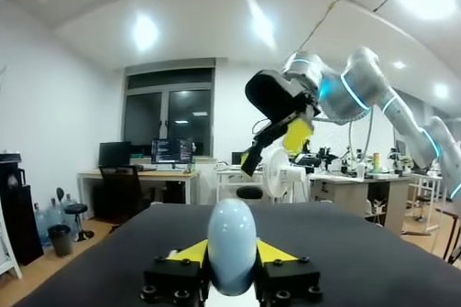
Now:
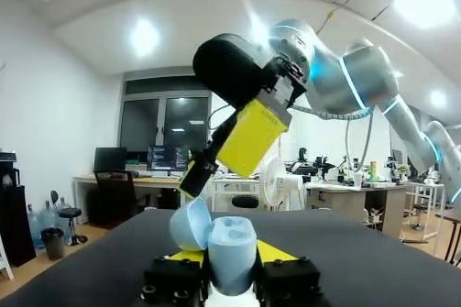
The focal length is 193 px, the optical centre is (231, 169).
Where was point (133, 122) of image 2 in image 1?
[136, 116]
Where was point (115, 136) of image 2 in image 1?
[118, 130]
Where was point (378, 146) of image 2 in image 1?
[381, 137]
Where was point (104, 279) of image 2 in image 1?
[116, 275]
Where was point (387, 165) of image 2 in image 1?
[390, 156]
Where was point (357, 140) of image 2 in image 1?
[360, 131]
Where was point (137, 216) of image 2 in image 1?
[143, 212]
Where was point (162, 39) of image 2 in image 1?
[163, 34]
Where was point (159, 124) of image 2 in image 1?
[163, 117]
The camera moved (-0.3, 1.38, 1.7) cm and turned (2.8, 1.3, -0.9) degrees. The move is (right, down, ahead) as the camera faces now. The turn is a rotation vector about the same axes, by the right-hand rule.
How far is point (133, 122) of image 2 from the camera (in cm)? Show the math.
Same point in image 1: (136, 116)
Lens distortion: too large to triangulate
Depth by eye: about 285.4 cm
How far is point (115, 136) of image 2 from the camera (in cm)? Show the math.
Same point in image 1: (118, 130)
Lens distortion: too large to triangulate
Depth by eye: about 280.7 cm
